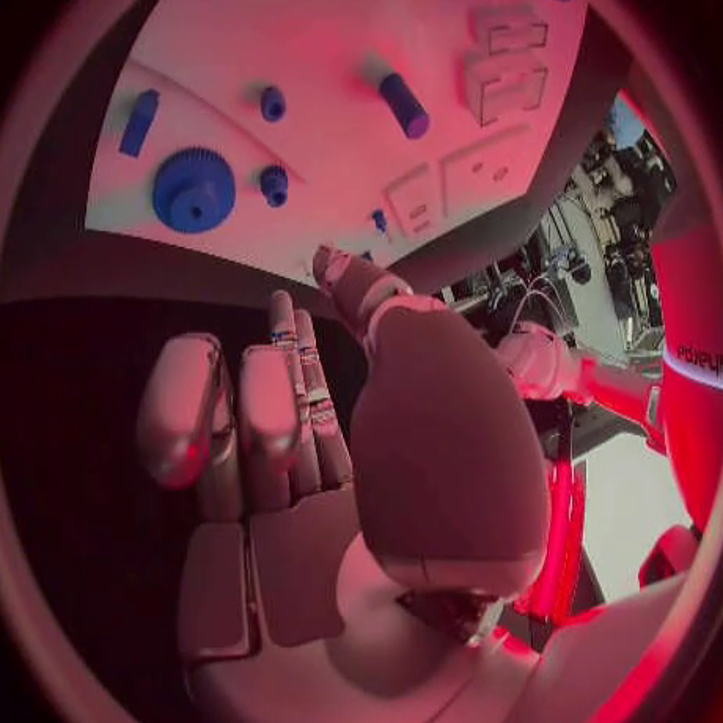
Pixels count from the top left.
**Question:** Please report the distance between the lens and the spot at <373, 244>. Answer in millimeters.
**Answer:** 286 mm

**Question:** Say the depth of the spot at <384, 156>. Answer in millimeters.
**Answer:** 153 mm

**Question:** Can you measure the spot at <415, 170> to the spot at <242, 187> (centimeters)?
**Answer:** 16.1 cm

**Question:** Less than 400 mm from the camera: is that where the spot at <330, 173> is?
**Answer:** yes

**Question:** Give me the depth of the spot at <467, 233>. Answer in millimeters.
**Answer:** 345 mm

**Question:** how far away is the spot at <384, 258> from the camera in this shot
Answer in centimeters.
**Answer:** 33.7 cm

